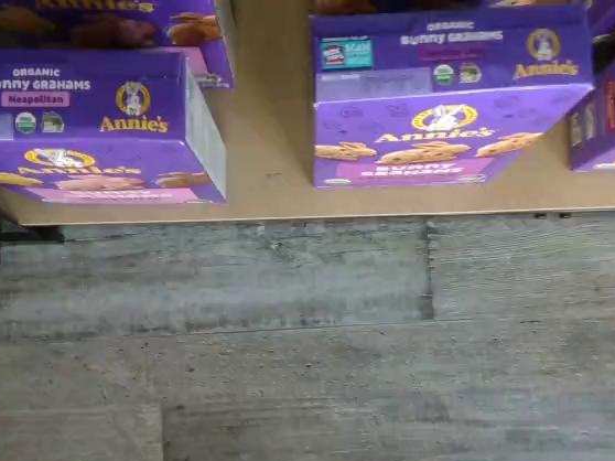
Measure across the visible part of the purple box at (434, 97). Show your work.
True size ≈ 13.8 cm
Edges: (314, 103), (590, 90)
Size in the image = √((590 − 314)² + (103 − 90)²) = 276 px
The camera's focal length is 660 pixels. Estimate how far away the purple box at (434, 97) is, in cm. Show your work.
Distance = focal length × true size / size in the image = 660 × 13.8 / 276 = 33.0 cm
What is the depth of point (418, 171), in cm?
46.9
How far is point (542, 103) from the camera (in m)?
0.345
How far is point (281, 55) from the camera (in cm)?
52.9
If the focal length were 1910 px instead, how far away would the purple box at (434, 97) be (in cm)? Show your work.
Distance = focal length × true size / size in the image = 1910 × 13.8 / 276 = 95.5 cm
